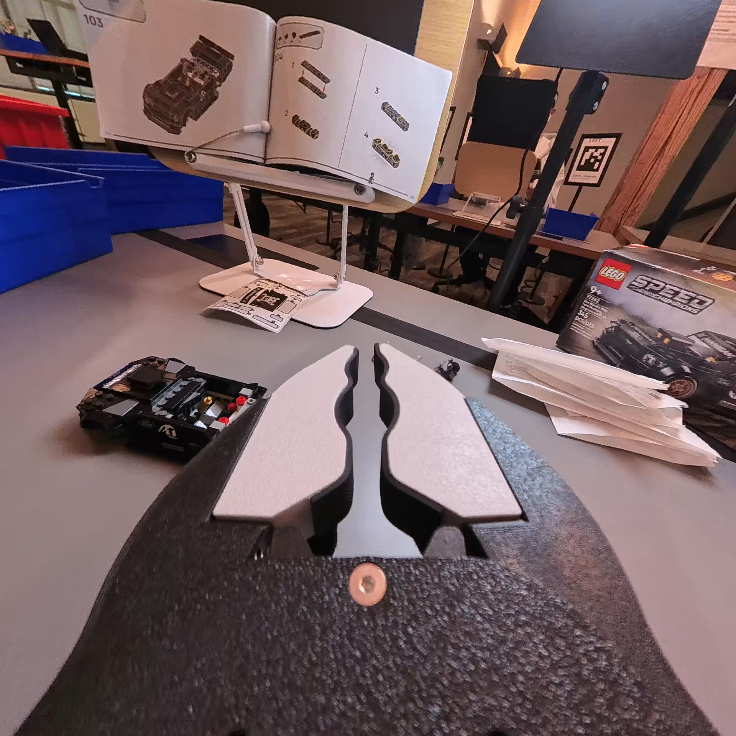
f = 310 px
Query: Depth of the point at column 229, row 360 from the viewer, in centimetres? Just the number.
Result: 31.6
Query: Depth of the point at column 564, row 357 from the viewer, in centimetres? Just the number.
Result: 30.9
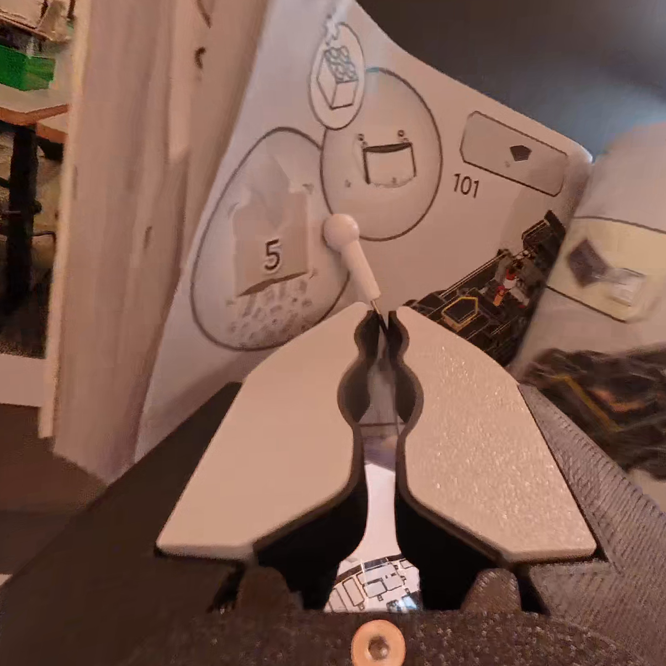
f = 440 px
Query: Depth of the point at column 158, row 507 from the viewer, in centimetres? Just the number.
Result: 7.1
Query: Depth of the point at column 308, row 183 from the viewer, in centimetres? Just the number.
Result: 10.8
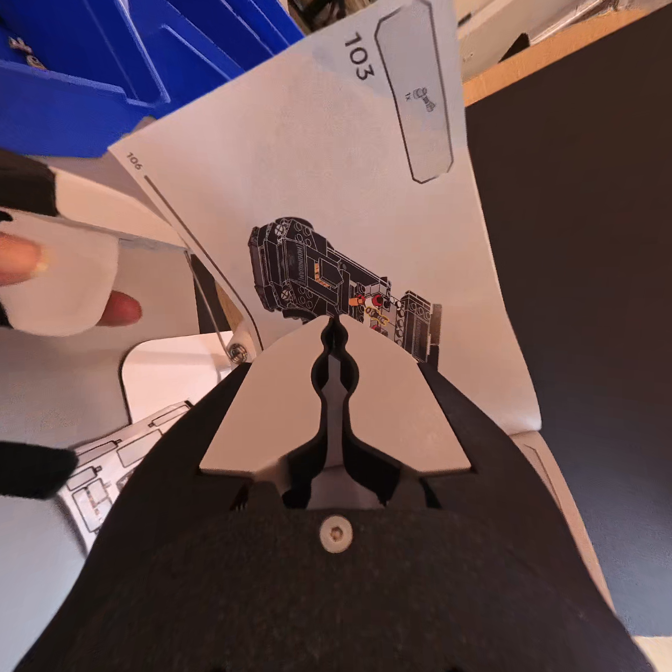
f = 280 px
Query: Depth of the point at column 40, row 413 from the viewer, in centimetres? Just the number.
Result: 19.8
Query: Depth of the point at column 43, row 613 from the viewer, in centimetres? Just the number.
Result: 18.1
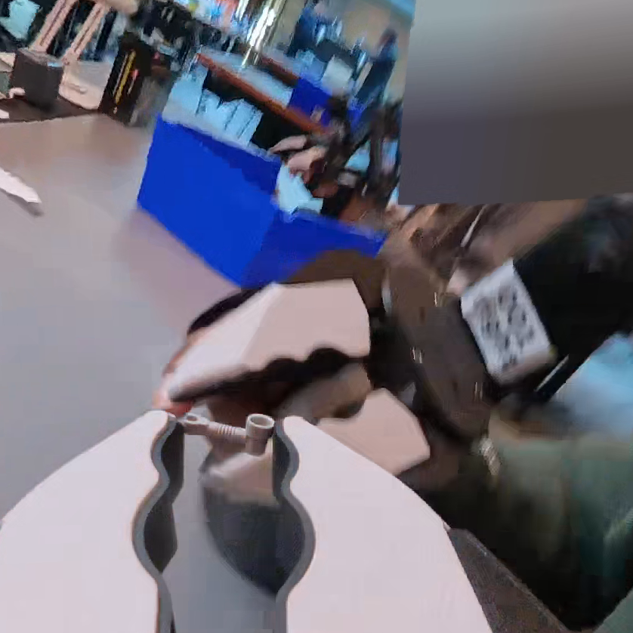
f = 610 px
Query: Depth of the point at column 382, row 393 from the viewer, in centimetres? Just the number.
Result: 21.3
Query: Depth of the point at column 462, row 507 from the viewer, in centimetres? Just the number.
Result: 34.6
